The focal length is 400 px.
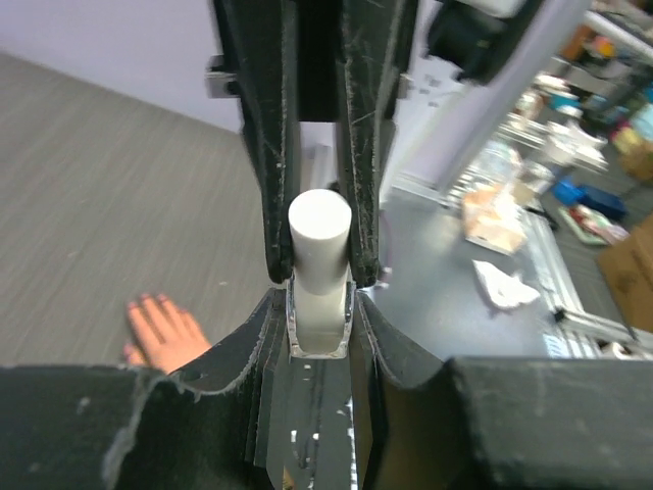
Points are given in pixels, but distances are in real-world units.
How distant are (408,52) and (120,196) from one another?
56.4 centimetres

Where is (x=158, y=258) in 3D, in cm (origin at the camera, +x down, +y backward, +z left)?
(1.6, -54.6, 23.1)

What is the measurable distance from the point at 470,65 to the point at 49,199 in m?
0.566

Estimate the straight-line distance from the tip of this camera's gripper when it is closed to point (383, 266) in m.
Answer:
0.544

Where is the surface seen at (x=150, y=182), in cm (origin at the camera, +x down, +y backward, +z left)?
(-10.2, -62.9, 27.9)

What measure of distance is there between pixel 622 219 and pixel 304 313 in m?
3.780

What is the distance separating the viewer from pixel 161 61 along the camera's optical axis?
2.396ft

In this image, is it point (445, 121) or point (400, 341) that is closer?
point (400, 341)

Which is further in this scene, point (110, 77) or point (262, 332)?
point (110, 77)

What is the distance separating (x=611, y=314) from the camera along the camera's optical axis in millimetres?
2255

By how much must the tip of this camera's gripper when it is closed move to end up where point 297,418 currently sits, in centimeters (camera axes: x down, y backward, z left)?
(18.4, -32.3, 3.2)

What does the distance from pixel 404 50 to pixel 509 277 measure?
2.369 feet

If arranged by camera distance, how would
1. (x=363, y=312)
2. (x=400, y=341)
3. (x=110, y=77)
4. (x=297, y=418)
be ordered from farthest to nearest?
(x=110, y=77)
(x=297, y=418)
(x=363, y=312)
(x=400, y=341)

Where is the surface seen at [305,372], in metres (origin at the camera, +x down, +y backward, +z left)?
(0.160, -0.514, 0.028)

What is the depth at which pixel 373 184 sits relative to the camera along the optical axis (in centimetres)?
10.3

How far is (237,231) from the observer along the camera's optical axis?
0.626 metres

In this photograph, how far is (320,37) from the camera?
0.136 metres

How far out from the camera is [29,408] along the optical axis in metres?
0.031

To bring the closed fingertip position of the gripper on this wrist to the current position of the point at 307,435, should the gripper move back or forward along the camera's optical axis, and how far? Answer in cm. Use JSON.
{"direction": "forward", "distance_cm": 31.4}

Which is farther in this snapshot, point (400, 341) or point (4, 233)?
point (4, 233)

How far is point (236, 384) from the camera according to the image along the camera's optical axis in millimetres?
63

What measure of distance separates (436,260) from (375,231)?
2.187 feet

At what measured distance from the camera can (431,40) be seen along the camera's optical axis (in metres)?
0.439

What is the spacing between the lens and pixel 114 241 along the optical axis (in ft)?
1.767

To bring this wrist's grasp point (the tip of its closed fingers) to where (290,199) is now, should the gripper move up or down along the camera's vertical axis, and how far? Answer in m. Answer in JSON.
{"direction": "up", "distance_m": 0.030}

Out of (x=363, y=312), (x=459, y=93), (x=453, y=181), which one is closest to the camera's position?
(x=363, y=312)

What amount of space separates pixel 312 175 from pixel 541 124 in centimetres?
95.4
